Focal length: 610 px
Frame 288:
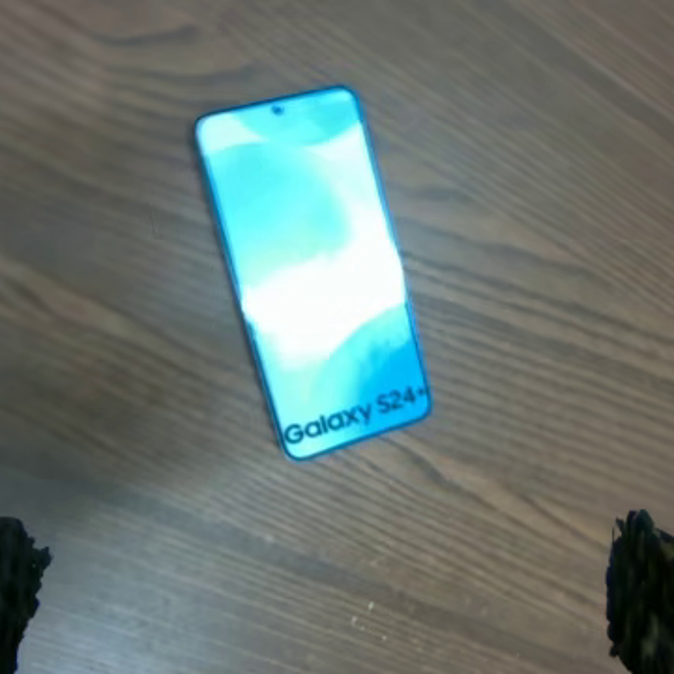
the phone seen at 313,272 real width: 77mm
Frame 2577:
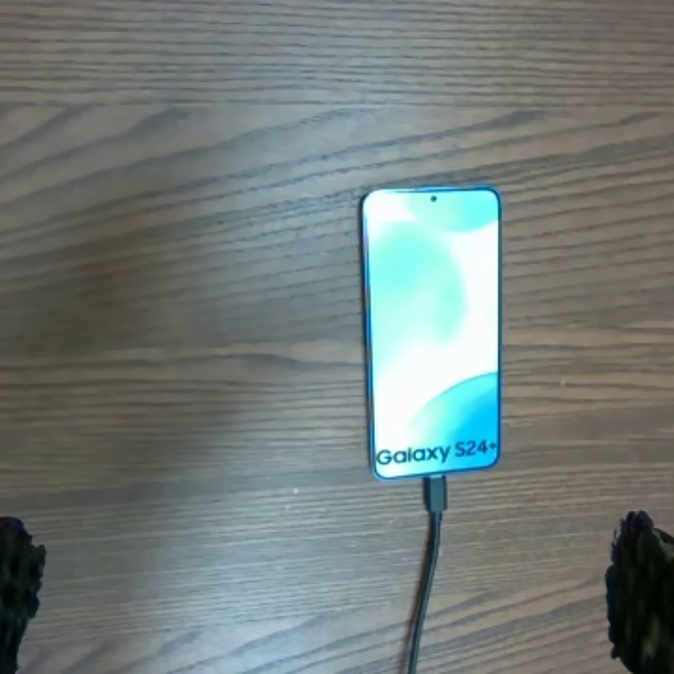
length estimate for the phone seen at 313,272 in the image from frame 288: 156mm
